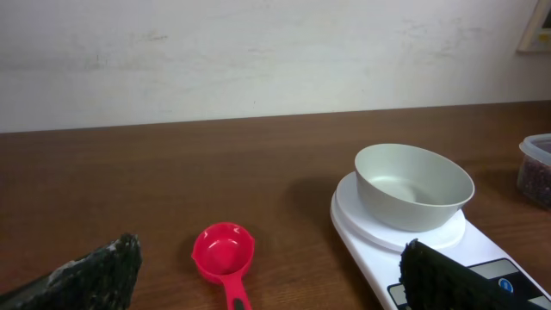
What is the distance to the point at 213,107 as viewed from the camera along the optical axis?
60.9 cm

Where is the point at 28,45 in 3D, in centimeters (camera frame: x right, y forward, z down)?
(-43.0, 48.2, -19.2)

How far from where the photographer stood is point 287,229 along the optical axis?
0.34 metres

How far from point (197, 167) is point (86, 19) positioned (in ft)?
1.09

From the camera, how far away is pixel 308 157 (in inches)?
19.25

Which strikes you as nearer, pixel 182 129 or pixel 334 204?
pixel 334 204

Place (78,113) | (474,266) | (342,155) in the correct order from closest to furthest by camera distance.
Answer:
(474,266) → (342,155) → (78,113)

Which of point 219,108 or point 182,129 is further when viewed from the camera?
point 219,108

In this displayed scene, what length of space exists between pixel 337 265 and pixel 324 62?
45.6 cm

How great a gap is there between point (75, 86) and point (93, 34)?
0.11 m

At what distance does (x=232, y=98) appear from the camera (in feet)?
2.00

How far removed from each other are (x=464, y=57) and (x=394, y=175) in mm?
533

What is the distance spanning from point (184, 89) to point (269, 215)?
0.36 meters

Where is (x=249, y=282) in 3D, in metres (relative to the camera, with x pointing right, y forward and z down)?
(-0.027, 0.274, 0.125)

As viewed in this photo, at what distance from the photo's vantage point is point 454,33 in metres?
0.65

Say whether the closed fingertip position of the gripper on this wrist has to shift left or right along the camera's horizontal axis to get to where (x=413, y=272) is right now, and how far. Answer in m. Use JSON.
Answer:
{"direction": "right", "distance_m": 0.046}

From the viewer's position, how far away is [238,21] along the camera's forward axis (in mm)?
537

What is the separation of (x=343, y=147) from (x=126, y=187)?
366 mm

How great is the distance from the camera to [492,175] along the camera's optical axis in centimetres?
45.7

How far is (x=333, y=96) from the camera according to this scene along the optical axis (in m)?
0.66

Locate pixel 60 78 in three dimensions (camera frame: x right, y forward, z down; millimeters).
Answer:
(-403, 517, -143)

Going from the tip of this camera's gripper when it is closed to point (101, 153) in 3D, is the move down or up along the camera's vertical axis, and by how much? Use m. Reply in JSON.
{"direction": "up", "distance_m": 0.037}

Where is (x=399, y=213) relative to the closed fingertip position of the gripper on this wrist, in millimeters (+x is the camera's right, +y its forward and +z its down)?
(120, 175, 23)

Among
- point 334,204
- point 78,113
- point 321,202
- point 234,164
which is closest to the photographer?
point 334,204

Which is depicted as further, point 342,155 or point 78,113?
point 78,113

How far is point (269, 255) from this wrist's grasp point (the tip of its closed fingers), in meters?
0.22

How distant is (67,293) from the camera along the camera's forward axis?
62 millimetres
